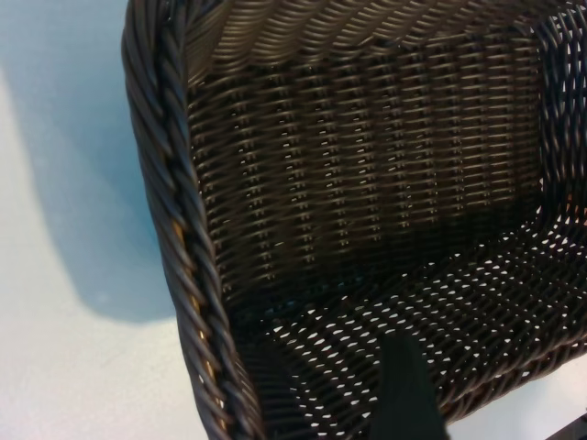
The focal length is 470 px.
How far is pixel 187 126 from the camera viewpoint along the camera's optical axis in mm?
98

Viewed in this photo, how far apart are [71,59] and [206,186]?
50 millimetres

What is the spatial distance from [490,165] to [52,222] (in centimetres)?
15.7

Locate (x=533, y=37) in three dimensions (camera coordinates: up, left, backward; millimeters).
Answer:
(68, -93, -190)

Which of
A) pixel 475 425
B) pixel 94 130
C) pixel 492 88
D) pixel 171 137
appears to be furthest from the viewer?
pixel 475 425

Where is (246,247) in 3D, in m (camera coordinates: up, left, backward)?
(-0.013, 0.017, -0.156)

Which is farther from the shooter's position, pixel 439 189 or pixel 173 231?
pixel 439 189

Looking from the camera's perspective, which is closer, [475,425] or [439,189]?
[439,189]

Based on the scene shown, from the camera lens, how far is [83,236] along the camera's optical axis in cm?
13.9

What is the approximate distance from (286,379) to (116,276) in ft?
0.199

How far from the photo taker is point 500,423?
289mm

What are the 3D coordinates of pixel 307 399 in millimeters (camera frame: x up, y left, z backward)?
(-55, -2, -138)

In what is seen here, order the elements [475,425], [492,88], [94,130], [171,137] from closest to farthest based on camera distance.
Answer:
[171,137]
[94,130]
[492,88]
[475,425]

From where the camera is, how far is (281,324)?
0.163 m

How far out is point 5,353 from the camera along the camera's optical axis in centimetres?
13.7

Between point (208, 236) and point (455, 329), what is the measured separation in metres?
0.094

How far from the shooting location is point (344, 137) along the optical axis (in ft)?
0.537

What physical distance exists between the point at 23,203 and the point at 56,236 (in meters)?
0.013

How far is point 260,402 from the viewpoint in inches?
5.11

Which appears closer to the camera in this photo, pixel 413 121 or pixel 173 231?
pixel 173 231

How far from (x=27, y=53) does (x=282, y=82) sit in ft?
0.230

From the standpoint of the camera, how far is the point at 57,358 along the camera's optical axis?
144mm

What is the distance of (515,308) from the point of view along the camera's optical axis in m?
0.163
